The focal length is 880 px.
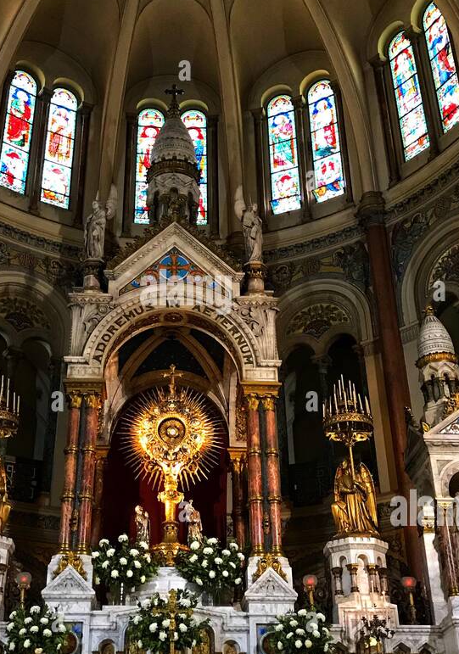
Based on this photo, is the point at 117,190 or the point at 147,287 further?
the point at 117,190

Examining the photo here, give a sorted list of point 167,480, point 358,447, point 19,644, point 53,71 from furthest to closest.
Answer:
point 53,71 → point 358,447 → point 167,480 → point 19,644

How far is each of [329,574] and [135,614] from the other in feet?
14.8

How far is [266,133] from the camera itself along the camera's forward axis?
25.5 meters

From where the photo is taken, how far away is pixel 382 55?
24.0 metres

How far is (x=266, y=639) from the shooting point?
1275 cm

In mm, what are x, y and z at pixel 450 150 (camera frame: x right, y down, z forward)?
(5159, -4138, 20852)

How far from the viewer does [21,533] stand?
1904cm

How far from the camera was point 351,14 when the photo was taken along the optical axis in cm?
2410

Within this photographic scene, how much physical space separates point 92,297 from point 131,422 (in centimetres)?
273

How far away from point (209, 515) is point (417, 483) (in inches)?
171

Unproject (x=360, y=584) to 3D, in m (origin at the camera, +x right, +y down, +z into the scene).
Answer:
(2.18, 4.30, 14.74)

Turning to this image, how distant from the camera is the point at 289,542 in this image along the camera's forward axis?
65.5 ft

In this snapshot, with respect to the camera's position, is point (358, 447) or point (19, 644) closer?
point (19, 644)

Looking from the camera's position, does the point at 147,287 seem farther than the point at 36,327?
No

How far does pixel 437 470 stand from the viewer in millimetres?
15024

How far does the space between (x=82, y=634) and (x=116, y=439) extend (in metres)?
5.52

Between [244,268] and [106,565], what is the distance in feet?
27.7

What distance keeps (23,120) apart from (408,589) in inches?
638

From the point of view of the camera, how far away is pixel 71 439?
53.9ft

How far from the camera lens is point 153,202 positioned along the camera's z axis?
2028 cm

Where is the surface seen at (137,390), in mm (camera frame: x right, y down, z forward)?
(-1982, 1361, 18652)

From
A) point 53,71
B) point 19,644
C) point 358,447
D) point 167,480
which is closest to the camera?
point 19,644
